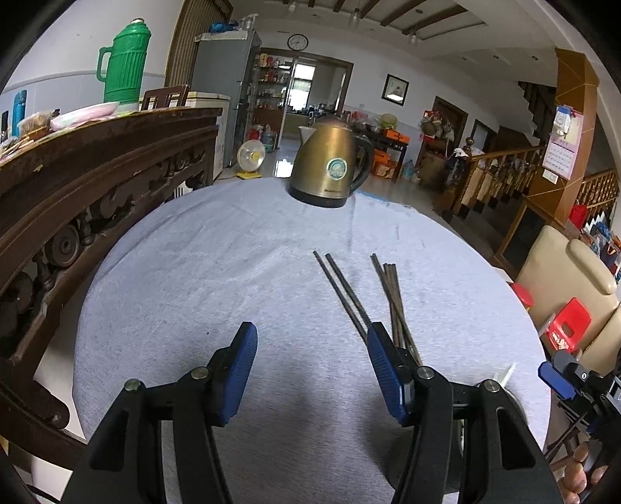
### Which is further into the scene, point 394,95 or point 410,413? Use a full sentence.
Out of point 394,95 and point 410,413, the one further from the camera is point 394,95.

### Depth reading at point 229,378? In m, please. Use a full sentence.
In camera coordinates, point 229,378 has a depth of 0.07 m.

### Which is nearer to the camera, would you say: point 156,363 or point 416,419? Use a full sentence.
In the comparison between point 156,363 and point 416,419, the closer to the camera is point 416,419.

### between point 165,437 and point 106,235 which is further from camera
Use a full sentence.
In terms of distance to the camera, between point 165,437 and point 106,235 the larger belongs to point 106,235.

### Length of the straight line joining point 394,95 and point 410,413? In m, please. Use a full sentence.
As the crow flies, point 394,95 to point 410,413 is 4.94 m.

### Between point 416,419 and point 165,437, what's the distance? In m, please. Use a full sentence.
The direct distance between point 416,419 and point 165,437 works out to 0.20 m.

